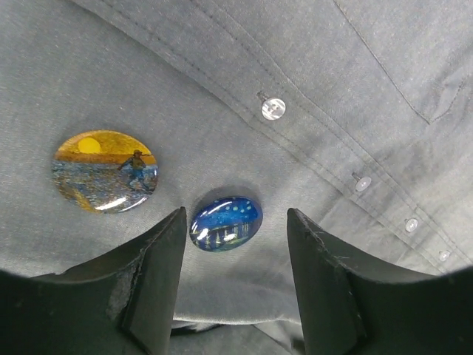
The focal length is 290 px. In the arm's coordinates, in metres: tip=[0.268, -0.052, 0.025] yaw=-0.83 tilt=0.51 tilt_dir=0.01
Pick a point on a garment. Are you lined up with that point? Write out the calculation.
Garment: pixel (370, 75)
Going straight down, the gripper lands at: (234, 212)
Error right in the image ≈ 0.079 m
Error up in the image ≈ 0.062 m
Image right, in the arm's axes = (cos(yaw), sin(yaw)) = (cos(-0.83), sin(-0.83)) = (0.675, -0.738)
Image up, in the arm's axes = (-sin(yaw), cos(yaw)) = (0.738, 0.675)
Move = error right × image right + error up × image up = 0.079 × (0.675, -0.738) + 0.062 × (0.738, 0.675) = (0.099, -0.016) m
New position = tip + move = (0.268, -0.052) + (0.099, -0.016) = (0.367, -0.068) m
Distance to move = √(0.099² + (-0.016)²) = 0.100 m
Lined up (within 0.02 m)? 0.100 ≥ 0.02, so no
